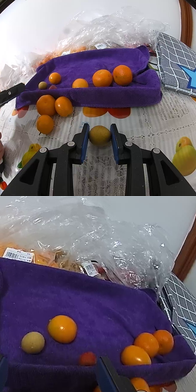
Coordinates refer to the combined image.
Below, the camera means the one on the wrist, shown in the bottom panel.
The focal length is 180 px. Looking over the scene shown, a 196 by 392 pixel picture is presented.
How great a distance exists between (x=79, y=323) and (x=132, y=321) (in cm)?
12.6

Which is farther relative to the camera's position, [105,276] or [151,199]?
[151,199]

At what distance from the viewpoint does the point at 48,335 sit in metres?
0.210

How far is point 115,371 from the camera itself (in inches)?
4.00

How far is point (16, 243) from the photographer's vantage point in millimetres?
331

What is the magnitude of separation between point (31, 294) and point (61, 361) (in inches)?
4.99

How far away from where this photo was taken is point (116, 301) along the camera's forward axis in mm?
374

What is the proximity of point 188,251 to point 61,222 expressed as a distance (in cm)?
54.9

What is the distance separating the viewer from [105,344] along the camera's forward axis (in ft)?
0.811

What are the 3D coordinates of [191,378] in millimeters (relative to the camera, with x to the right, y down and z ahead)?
(186, 146, 281)

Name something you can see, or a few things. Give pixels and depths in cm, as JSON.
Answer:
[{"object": "purple towel", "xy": [69, 297], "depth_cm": 31.2}]

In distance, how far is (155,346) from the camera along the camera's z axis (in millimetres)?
251

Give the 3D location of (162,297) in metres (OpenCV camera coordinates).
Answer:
(0.175, 0.005, 0.463)

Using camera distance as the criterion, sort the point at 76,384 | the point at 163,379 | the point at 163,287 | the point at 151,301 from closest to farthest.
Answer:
the point at 76,384
the point at 163,379
the point at 151,301
the point at 163,287

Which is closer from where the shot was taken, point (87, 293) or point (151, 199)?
point (87, 293)

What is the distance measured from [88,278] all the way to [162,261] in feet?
0.707

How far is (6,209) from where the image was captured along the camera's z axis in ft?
1.060

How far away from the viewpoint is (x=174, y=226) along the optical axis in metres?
0.619
